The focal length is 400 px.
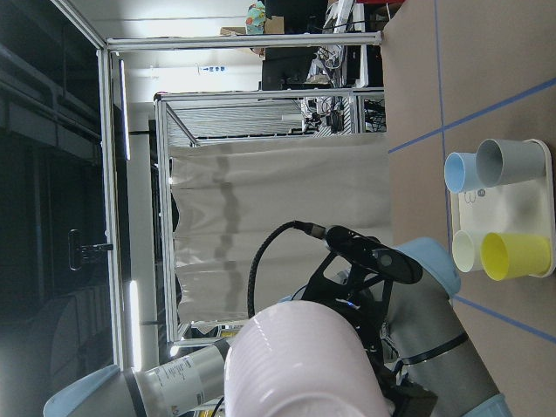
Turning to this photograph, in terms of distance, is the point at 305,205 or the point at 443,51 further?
the point at 305,205

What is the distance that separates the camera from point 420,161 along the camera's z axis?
3.594 ft

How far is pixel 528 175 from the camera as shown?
2.025 feet

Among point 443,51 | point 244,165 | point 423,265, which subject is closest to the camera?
point 423,265

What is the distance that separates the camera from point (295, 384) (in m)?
0.217

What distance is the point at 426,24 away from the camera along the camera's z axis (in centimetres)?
101.3

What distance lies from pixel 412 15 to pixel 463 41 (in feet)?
0.998

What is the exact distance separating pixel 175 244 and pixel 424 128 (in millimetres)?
1252

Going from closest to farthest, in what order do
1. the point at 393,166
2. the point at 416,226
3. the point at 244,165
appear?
the point at 416,226 < the point at 393,166 < the point at 244,165

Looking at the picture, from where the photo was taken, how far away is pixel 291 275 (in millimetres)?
1902

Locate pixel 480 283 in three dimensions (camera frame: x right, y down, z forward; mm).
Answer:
(417, 155, 830)

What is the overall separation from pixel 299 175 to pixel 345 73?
0.605 m

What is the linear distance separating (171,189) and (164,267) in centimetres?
36.4

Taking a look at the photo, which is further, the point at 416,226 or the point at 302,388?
the point at 416,226

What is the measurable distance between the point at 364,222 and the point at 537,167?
1.309 meters

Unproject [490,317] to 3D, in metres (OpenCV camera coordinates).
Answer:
(0.423, 0.218, 0.800)

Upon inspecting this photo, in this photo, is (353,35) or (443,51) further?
(353,35)

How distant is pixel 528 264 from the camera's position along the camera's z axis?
606 millimetres

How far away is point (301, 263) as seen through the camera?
190.1cm

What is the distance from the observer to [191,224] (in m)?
1.907

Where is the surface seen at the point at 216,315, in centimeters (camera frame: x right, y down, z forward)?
(-29.1, 51.0, 192.5)

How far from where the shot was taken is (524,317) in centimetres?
69.8

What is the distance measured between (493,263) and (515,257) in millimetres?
57
